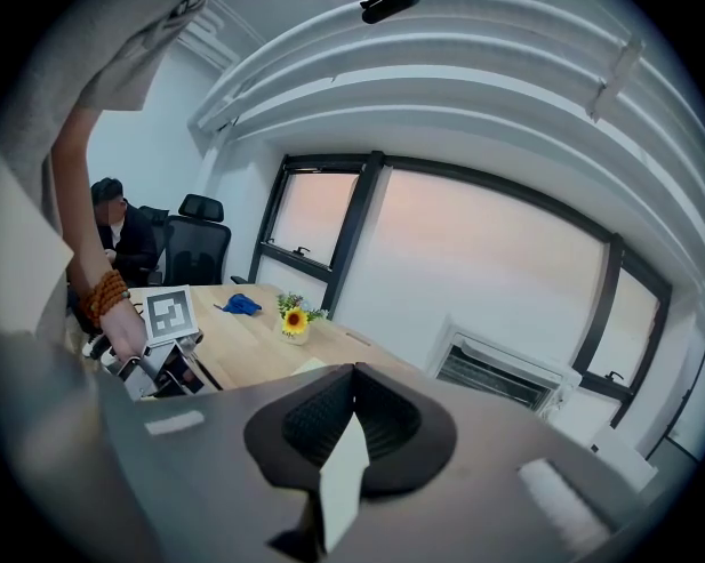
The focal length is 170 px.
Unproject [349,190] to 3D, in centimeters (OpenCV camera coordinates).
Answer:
(-2.6, -64.4, 112.2)

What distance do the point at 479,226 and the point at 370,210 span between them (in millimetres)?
671

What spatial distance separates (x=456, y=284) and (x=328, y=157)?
4.194 feet

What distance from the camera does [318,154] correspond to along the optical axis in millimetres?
1189

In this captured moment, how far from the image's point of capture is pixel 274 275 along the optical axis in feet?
4.72

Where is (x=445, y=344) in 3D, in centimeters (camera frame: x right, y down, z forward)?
(23.0, 15.8, 38.4)

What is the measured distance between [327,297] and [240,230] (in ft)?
3.17

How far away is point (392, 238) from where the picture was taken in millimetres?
1030

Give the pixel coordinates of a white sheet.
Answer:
[345, 472]

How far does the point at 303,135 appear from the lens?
0.96 meters

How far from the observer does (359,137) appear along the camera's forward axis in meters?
0.85

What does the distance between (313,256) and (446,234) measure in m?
0.93

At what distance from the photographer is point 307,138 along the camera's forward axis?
39.47 inches

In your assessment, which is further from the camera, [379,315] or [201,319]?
[379,315]

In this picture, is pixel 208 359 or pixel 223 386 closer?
pixel 223 386

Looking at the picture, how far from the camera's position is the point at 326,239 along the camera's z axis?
123.1 centimetres

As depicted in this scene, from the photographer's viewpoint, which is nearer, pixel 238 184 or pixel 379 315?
pixel 379 315

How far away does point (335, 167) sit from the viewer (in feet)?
3.68
